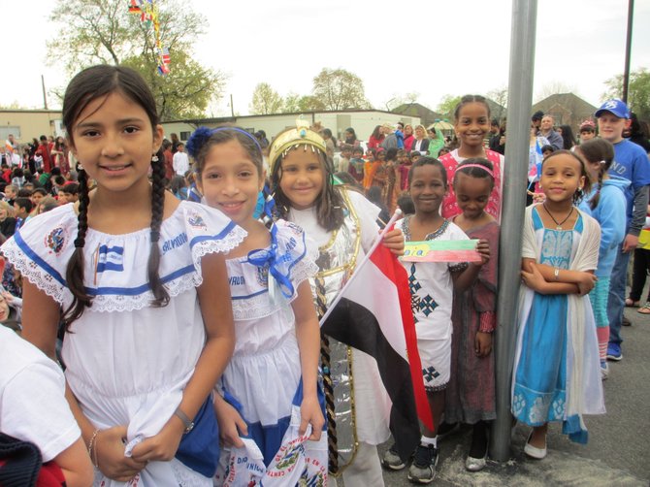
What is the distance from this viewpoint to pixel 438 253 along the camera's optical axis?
261cm

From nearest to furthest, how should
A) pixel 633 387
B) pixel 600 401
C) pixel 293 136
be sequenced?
pixel 293 136
pixel 600 401
pixel 633 387

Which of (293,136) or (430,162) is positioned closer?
(293,136)

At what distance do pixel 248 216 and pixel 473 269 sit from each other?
4.49ft

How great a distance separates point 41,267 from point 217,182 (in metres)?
0.66

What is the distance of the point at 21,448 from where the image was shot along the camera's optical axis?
3.06 feet

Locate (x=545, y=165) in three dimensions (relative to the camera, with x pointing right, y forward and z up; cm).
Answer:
(127, 283, 45)

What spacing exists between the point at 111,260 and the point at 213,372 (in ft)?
1.47

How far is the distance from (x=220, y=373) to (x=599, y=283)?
3319 millimetres

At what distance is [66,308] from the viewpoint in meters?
1.37

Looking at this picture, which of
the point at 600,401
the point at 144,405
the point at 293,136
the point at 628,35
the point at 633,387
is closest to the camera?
the point at 144,405

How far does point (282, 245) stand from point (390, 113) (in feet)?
129

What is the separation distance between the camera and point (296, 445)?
1687mm

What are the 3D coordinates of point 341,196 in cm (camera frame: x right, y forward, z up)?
(8, 239, 23)

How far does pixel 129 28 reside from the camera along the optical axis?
33094 millimetres

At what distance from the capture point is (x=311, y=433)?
1.76m

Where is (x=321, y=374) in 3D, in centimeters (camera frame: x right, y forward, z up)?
(-1, 209, -56)

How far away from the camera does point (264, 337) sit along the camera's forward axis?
5.69 feet

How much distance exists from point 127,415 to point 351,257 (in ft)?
4.01

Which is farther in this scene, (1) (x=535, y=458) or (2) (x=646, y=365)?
(2) (x=646, y=365)

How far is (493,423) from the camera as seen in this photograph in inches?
114

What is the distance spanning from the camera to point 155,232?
1.40m

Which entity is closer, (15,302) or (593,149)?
(15,302)
